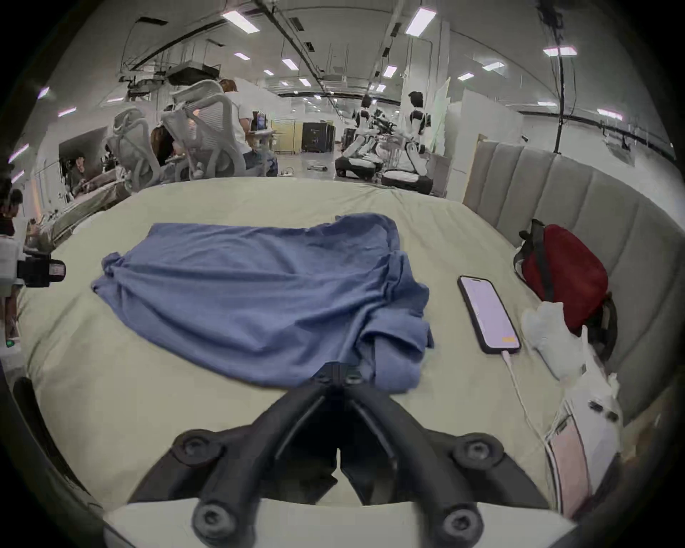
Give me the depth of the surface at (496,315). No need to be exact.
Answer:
26 cm
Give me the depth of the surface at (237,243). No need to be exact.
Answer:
34 cm
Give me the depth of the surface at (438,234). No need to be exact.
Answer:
49 cm
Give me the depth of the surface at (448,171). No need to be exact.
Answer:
237 cm
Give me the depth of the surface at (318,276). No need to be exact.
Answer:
28 cm
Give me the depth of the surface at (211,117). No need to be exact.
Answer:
66 cm
